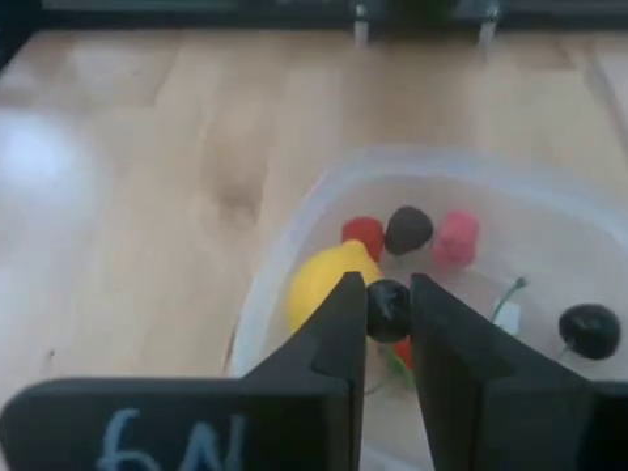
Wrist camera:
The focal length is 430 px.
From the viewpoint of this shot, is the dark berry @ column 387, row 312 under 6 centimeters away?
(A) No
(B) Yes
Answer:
A
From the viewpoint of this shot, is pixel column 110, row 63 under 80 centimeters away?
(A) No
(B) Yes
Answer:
B
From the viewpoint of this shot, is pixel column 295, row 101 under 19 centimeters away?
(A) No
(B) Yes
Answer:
A
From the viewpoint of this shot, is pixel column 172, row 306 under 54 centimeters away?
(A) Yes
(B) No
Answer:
A
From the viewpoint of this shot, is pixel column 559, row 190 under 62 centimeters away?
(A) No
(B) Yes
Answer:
B
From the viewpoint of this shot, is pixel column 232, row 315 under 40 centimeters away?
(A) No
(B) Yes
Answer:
B
